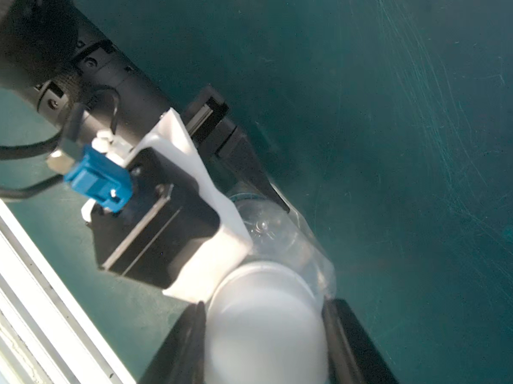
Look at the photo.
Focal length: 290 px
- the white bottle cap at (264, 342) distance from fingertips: 6 mm
